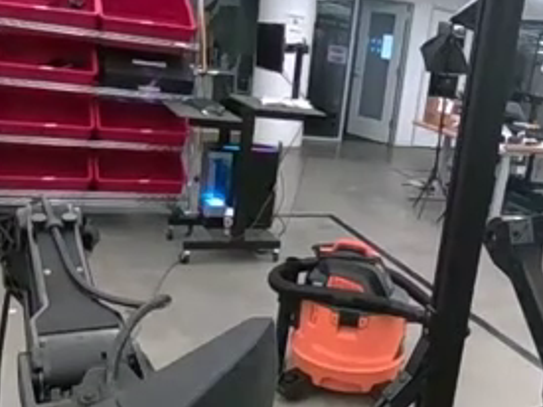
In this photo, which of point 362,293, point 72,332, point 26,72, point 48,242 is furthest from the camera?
point 26,72

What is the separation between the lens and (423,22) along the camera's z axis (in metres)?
5.926

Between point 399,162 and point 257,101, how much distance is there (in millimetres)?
2252

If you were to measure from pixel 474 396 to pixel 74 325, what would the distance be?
2659 mm

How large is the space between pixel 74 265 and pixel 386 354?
2159 millimetres

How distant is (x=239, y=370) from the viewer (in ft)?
0.293

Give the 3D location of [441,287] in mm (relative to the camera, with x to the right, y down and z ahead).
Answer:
(177, 87, 642)

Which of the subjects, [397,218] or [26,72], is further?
[397,218]

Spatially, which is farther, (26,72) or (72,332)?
(26,72)

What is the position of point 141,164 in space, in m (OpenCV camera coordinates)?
(-0.821, -0.246, 4.498)

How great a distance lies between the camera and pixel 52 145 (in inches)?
164.20

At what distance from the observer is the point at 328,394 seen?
272.5 cm

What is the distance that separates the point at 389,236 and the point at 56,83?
2.386m

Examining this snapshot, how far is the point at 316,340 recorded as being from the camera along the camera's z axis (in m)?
2.615

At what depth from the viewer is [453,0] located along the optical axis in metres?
5.940

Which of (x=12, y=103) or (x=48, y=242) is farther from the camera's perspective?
(x=12, y=103)

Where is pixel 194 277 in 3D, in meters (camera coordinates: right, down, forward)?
(-0.434, 0.448, 3.984)

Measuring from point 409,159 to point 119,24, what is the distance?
2991mm

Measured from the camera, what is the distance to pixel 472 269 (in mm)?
638

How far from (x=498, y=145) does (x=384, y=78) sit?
550.3cm

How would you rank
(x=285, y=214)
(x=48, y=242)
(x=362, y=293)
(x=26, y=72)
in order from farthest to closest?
(x=285, y=214) > (x=26, y=72) > (x=362, y=293) > (x=48, y=242)

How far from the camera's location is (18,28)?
4.027m

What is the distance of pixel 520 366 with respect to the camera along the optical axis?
309.9cm
